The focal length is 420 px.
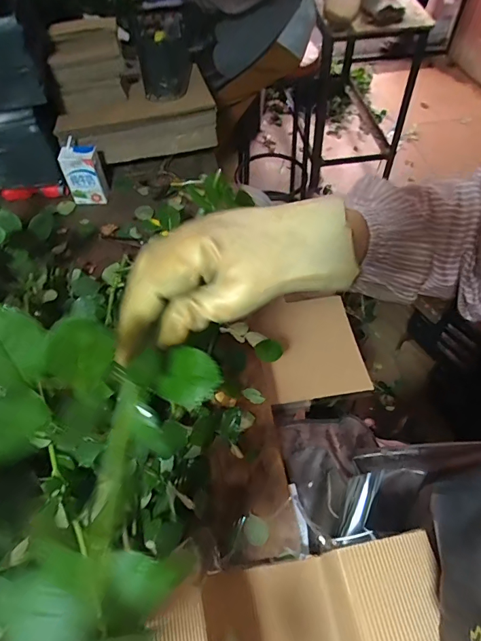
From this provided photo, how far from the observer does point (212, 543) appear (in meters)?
0.499

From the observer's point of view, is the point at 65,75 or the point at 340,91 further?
the point at 340,91

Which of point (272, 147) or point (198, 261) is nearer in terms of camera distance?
point (198, 261)

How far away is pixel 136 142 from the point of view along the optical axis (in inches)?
33.39

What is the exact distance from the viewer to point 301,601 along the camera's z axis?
457 mm

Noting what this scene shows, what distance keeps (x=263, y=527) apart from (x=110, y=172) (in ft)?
2.434

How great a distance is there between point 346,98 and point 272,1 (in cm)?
156.4

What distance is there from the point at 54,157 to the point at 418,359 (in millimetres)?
1241

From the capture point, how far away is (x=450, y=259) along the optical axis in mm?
355

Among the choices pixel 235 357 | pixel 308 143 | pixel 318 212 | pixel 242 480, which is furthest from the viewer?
pixel 308 143

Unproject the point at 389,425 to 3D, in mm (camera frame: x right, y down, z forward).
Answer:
(479, 337, 1354)

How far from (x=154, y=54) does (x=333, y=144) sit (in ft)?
5.304

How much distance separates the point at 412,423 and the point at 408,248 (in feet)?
3.721

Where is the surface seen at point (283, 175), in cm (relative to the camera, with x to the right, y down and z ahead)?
(22.3, -75.0, 217.9)

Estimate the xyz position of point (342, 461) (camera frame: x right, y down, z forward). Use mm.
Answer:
(141, 196, 586)

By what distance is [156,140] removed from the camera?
33.69 inches

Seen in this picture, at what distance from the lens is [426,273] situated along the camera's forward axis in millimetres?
352

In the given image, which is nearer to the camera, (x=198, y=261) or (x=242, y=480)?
(x=198, y=261)

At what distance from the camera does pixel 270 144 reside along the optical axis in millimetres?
2276

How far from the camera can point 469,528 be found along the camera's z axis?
0.267m

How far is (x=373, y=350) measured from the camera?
155.3 cm

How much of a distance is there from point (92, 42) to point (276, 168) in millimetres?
1399

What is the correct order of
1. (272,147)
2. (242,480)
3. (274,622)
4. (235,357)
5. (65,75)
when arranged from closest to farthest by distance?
(274,622) → (242,480) → (235,357) → (65,75) → (272,147)
